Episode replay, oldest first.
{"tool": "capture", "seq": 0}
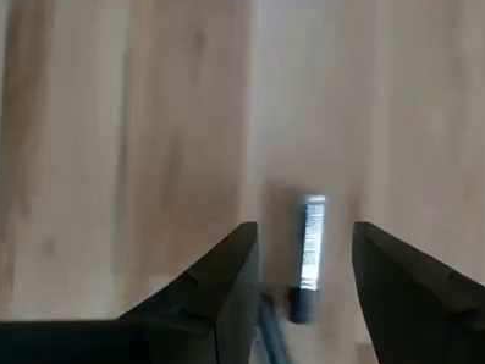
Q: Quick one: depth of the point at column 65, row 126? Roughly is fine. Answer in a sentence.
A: The photo places the point at column 65, row 126 at a depth of 14 cm.
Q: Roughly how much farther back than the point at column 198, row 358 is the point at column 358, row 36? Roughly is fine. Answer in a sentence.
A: Compared with the point at column 198, row 358, the point at column 358, row 36 is farther from the lens by 9 cm.
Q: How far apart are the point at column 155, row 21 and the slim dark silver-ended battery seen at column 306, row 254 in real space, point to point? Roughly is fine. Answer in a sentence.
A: Between the point at column 155, row 21 and the slim dark silver-ended battery seen at column 306, row 254, the distance is 10 cm.
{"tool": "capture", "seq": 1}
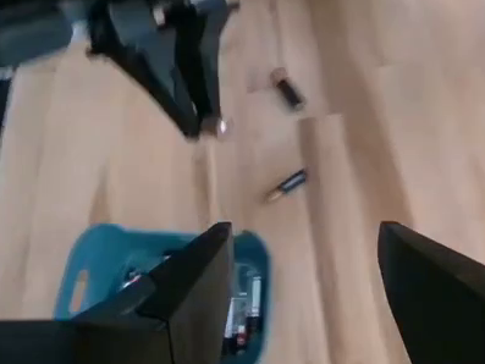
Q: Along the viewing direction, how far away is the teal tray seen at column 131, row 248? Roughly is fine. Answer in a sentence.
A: The depth of the teal tray seen at column 131, row 248 is 35 cm.
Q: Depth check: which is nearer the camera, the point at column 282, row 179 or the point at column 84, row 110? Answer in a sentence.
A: When the point at column 282, row 179 and the point at column 84, row 110 are compared by distance to the camera, the closer is the point at column 282, row 179.
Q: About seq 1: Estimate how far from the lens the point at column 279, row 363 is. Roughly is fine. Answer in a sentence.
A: Along the camera's viewing axis, the point at column 279, row 363 is 31 cm out.
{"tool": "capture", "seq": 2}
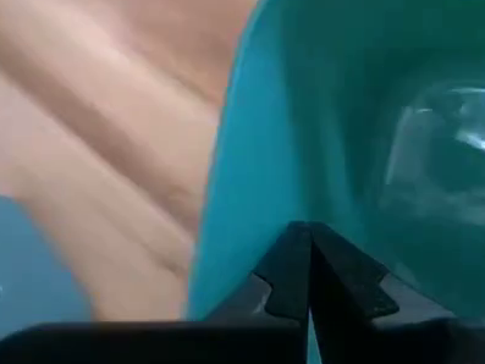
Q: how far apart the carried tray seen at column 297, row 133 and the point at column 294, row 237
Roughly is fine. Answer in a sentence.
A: distance from the carried tray seen at column 297, row 133 to the point at column 294, row 237 is roughly 3 cm
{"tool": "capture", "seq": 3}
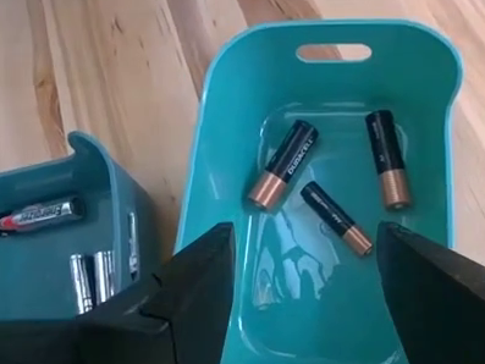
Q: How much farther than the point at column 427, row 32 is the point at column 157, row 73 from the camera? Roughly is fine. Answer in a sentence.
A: The point at column 157, row 73 is farther from the camera than the point at column 427, row 32 by 10 cm.
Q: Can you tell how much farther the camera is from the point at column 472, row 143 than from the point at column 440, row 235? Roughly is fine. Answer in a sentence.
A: The depth gap between the point at column 440, row 235 and the farther point at column 472, row 143 is 4 cm.
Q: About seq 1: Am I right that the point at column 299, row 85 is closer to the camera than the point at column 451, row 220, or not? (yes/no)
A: No.
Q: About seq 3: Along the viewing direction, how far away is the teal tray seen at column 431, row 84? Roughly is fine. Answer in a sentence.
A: The teal tray seen at column 431, row 84 sits 16 cm from the camera.
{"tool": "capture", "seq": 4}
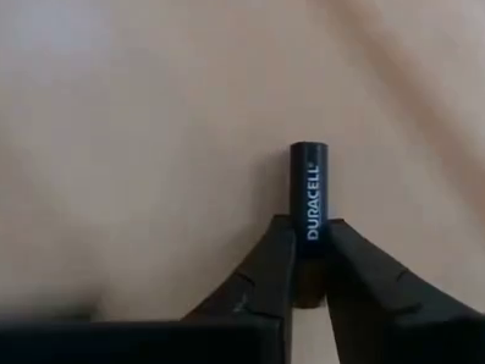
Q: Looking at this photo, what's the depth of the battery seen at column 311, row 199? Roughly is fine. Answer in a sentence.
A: The battery seen at column 311, row 199 appears at a camera distance of 9 cm.
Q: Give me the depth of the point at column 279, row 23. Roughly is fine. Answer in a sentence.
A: The estimated depth of the point at column 279, row 23 from the camera is 10 cm.
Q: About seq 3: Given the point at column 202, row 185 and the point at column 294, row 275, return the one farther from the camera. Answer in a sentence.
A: Between the point at column 294, row 275 and the point at column 202, row 185, the one that lies farther from the camera is the point at column 294, row 275.
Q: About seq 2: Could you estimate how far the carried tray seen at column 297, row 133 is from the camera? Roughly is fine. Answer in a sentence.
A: The camera sees the carried tray seen at column 297, row 133 at a depth of 11 cm.
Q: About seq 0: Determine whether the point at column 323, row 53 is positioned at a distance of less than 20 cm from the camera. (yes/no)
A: Yes.
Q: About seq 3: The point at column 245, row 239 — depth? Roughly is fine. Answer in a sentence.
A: The point at column 245, row 239 sits 20 cm from the camera.
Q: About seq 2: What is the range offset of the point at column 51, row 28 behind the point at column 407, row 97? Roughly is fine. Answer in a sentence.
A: The extra depth of the point at column 51, row 28 over the point at column 407, row 97 is 6 cm.
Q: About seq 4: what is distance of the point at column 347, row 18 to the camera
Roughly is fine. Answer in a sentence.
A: From where the picture was taken, the point at column 347, row 18 is about 10 cm away.
